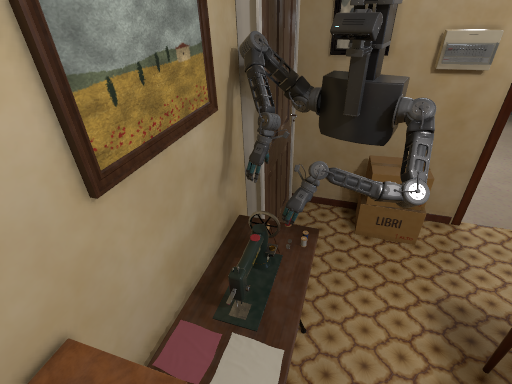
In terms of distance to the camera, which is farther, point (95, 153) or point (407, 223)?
point (407, 223)

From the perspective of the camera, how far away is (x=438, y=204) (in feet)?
8.695

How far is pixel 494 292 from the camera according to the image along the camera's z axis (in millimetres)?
2074

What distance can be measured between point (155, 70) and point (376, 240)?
231.2cm

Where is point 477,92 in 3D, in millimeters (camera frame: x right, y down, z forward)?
(1610, -723, 2114)

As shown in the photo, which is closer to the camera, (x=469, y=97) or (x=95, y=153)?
(x=95, y=153)

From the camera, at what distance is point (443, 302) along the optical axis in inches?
79.47

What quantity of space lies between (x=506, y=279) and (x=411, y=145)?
1841 millimetres

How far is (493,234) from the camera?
2.574m

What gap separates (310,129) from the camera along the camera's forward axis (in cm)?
265.4

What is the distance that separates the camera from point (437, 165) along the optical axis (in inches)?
97.32

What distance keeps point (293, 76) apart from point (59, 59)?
959 mm

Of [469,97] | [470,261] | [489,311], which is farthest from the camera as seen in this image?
[470,261]

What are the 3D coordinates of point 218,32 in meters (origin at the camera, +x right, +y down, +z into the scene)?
(-0.155, -0.660, 1.203)

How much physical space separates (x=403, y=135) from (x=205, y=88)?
6.309ft

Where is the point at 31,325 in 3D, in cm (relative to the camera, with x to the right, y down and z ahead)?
(-47.2, 28.1, 61.1)

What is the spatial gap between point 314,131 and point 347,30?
1699mm

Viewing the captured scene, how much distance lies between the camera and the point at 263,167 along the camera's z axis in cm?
172.6

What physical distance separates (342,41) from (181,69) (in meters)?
1.689

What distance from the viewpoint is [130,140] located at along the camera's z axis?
795 millimetres

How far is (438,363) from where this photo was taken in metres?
1.685

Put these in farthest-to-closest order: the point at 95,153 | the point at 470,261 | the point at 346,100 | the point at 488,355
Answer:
the point at 470,261 > the point at 488,355 > the point at 346,100 > the point at 95,153

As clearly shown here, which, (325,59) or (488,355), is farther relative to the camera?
(325,59)
